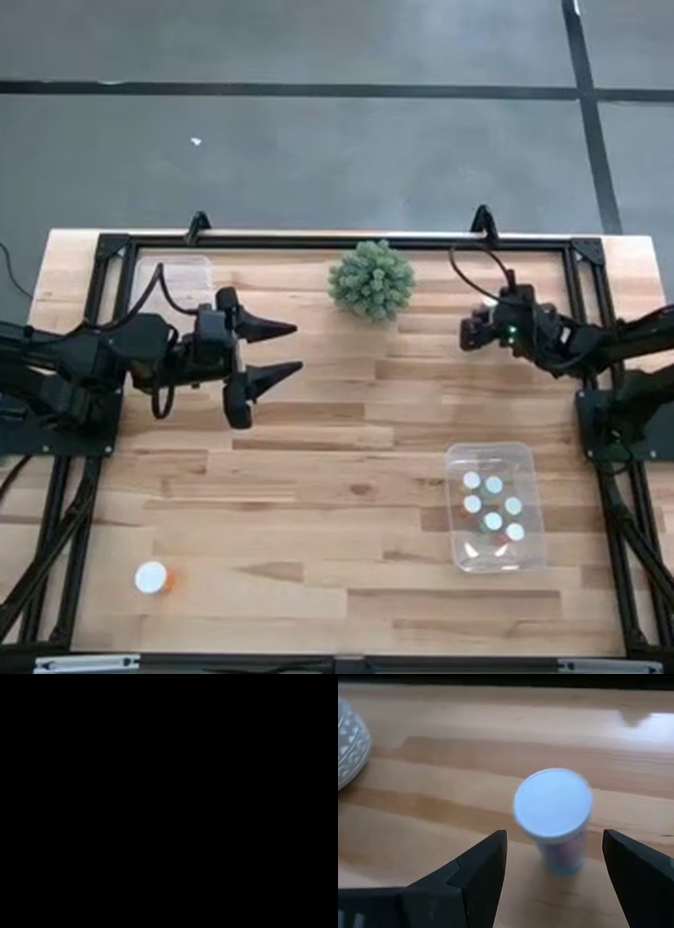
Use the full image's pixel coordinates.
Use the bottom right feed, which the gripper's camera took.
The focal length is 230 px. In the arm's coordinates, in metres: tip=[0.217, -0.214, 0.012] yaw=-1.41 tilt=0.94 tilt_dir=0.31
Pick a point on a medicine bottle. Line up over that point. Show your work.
Medicine bottle: at (553, 816)
Going straight down, the gripper lands at: (558, 837)
Gap right in the picture ≈ 0.003 m
Gap up in the picture ≈ -0.008 m, after correcting for the viewing angle (in raw pixels, the point is above the landing spot)
Picture right, in the arm's axes = (cos(yaw), sin(yaw)) = (cos(-1.41), sin(-1.41)) = (0.160, -0.987)
Picture up, in the arm's axes = (-sin(yaw), cos(yaw)) = (0.987, 0.160)
Move = gap right × picture right + gap up × picture up = 0.003 × (0.160, -0.987) + (-0.008) × (0.987, 0.160) = (-0.007, -0.004) m
New position = tip + move = (0.217, -0.214) + (-0.007, -0.004) = (0.210, -0.218) m
Distance to move = √((-0.007)² + (-0.004)²) = 0.008 m
Lined up to begin with (within 0.02 m)? 0.008 < 0.02, so yes
